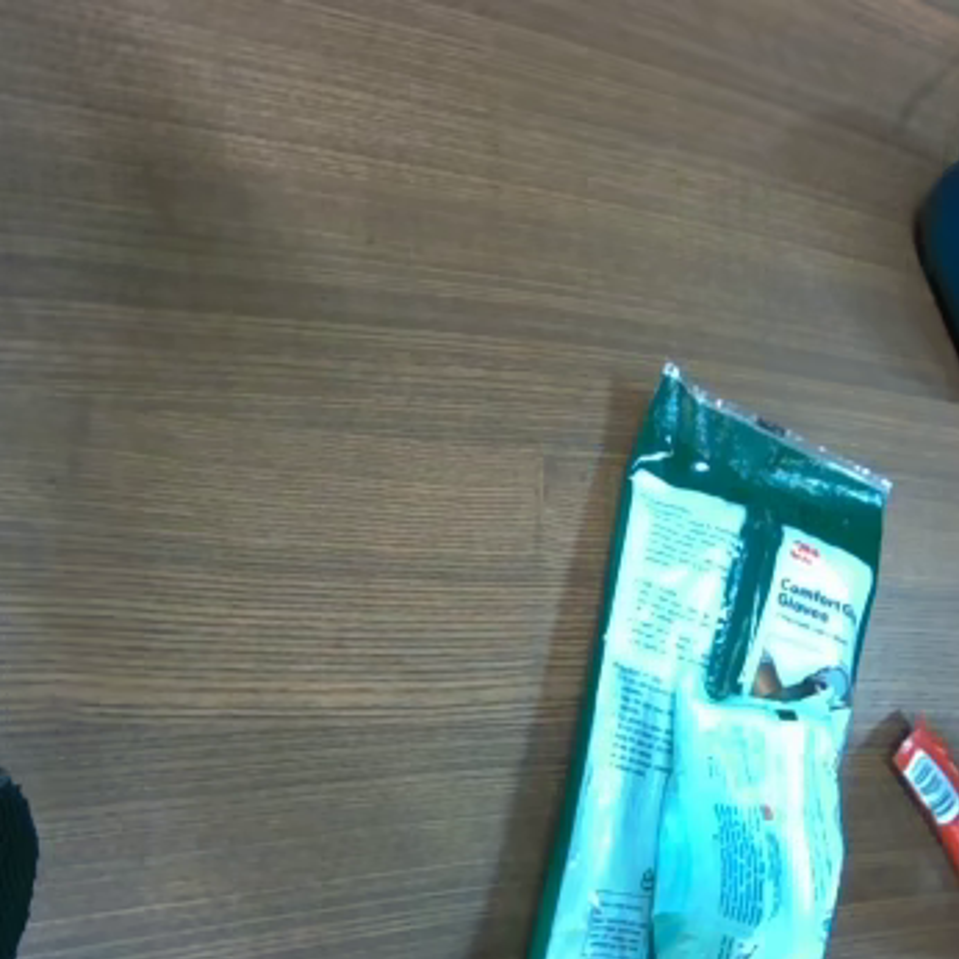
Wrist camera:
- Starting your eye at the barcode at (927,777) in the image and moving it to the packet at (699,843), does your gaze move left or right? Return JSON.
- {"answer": "left"}
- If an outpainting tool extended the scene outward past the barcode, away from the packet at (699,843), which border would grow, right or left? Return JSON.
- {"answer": "right"}
